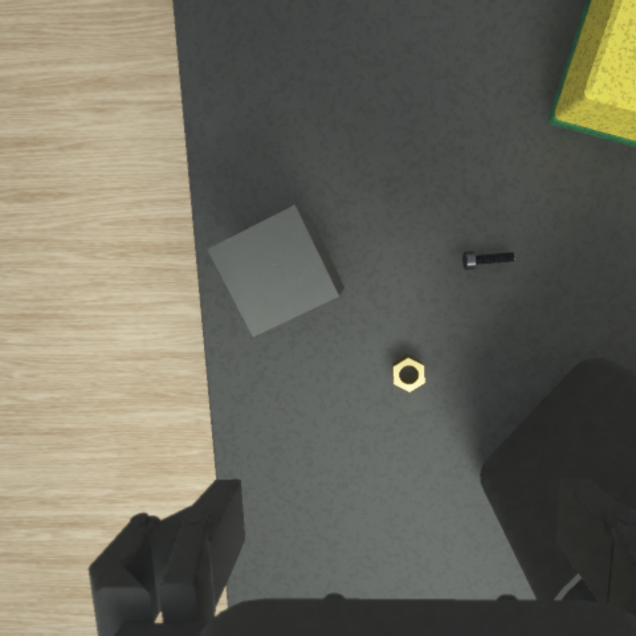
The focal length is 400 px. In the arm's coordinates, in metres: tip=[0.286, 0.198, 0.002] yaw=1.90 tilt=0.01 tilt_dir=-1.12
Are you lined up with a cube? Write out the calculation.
Cube: pixel (277, 269)
Where the gripper would land: (386, 403)
Offset right in the image ≈ -0.048 m
Offset up in the image ≈ 0.078 m
Image right, in the arm's axes = (cos(yaw), sin(yaw)) = (cos(1.90), sin(1.90)) = (-0.323, 0.946)
Image up, in the arm's axes = (-sin(yaw), cos(yaw)) = (-0.946, -0.323)
Move = offset right * image right + offset up * image up = -0.048 * (-0.323, 0.946) + 0.078 * (-0.946, -0.323) = (-0.058, -0.071) m
Target = tip + move = (0.286, 0.198) + (-0.058, -0.071) = (0.228, 0.127) m
Distance to move = sqrt((-0.058)^2 + (-0.071)^2) = 0.092 m
Lined up (within 0.02 m)? 0.092 >= 0.02, so no
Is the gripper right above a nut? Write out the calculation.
Nut: pixel (411, 382)
Where the gripper would land: (386, 403)
Offset right in the image ≈ 0.013 m
Offset up in the image ≈ 0.014 m
Image right, in the arm's axes = (cos(yaw), sin(yaw)) = (cos(1.90), sin(1.90)) = (-0.323, 0.946)
Image up, in the arm's axes = (-sin(yaw), cos(yaw)) = (-0.946, -0.323)
Move = offset right * image right + offset up * image up = 0.013 * (-0.323, 0.946) + 0.014 * (-0.946, -0.323) = (-0.017, 0.008) m
Target = tip + move = (0.286, 0.198) + (-0.017, 0.008) = (0.269, 0.206) m
Distance to move = sqrt((-0.017)^2 + 0.008^2) = 0.019 m
Lined up (within 0.02 m)? 0.019 < 0.02, so yes
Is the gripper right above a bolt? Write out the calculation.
Bolt: pixel (485, 259)
Where the gripper would land: (386, 403)
Offset right in the image ≈ 0.050 m
Offset up in the image ≈ 0.079 m
Image right, in the arm's axes = (cos(yaw), sin(yaw)) = (cos(1.90), sin(1.90)) = (-0.323, 0.946)
Image up, in the arm's axes = (-sin(yaw), cos(yaw)) = (-0.946, -0.323)
Move = offset right * image right + offset up * image up = 0.050 * (-0.323, 0.946) + 0.079 * (-0.946, -0.323) = (-0.091, 0.022) m
Target = tip + move = (0.286, 0.198) + (-0.091, 0.022) = (0.195, 0.220) m
Distance to move = sqrt((-0.091)^2 + 0.022^2) = 0.094 m
Lined up (within 0.02 m)? 0.094 >= 0.02, so no
